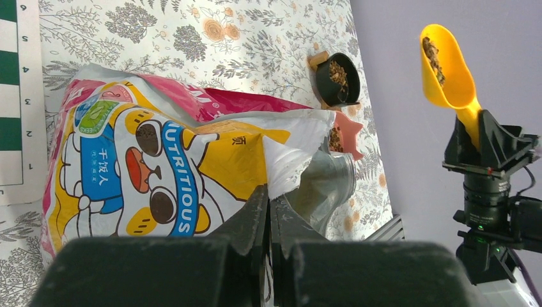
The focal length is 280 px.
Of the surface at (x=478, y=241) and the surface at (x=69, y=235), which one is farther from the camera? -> Looks like the surface at (x=478, y=241).
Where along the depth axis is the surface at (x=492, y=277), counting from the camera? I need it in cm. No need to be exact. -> Maybe 42 cm.
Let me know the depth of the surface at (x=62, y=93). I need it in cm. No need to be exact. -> I'd estimate 33 cm.
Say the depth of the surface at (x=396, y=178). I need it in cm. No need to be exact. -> I'd say 85 cm.
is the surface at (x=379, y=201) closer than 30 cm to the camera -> nope
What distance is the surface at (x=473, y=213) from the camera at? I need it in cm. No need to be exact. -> It's 44 cm away.
